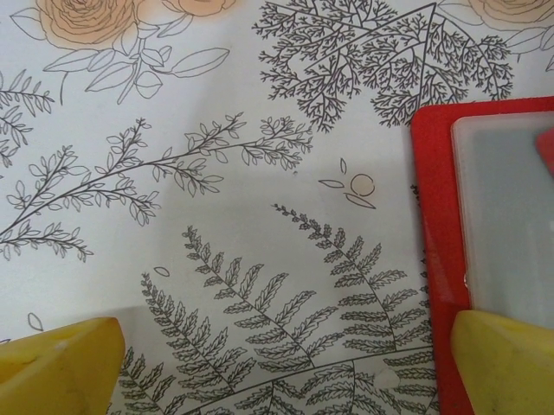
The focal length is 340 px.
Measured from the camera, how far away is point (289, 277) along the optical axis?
10.3 centimetres

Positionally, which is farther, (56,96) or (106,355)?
(56,96)

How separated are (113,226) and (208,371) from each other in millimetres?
54

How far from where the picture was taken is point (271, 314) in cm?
10.2

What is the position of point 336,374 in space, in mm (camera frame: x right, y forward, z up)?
(17, 99, -49)

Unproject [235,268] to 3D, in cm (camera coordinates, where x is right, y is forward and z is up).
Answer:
(-1.4, 10.4, -1.9)

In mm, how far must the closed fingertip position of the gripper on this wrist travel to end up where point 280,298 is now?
11

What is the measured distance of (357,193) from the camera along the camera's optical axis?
0.347 feet

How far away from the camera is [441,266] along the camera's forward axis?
0.324 ft

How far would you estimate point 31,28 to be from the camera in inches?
4.66

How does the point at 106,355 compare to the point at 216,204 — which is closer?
the point at 106,355

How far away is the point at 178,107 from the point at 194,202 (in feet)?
0.107

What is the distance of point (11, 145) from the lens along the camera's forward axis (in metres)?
0.113

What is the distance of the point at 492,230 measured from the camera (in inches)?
4.02

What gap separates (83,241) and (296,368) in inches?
3.06

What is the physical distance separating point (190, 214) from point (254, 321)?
0.126 ft

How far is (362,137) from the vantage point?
0.354ft

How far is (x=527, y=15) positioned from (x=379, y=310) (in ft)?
0.358

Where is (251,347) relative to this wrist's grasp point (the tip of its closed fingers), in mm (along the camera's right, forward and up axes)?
(-10, 7, -8)

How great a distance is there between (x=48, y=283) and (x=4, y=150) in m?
0.048

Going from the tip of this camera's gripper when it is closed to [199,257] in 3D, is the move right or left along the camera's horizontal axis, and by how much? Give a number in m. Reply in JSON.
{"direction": "left", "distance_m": 0.027}

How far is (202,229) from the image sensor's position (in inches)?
4.18

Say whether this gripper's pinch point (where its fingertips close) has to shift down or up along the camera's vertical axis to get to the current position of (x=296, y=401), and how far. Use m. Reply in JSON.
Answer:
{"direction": "down", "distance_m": 0.023}

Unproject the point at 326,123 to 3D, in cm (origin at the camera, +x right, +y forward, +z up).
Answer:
(1.5, 10.9, 2.7)
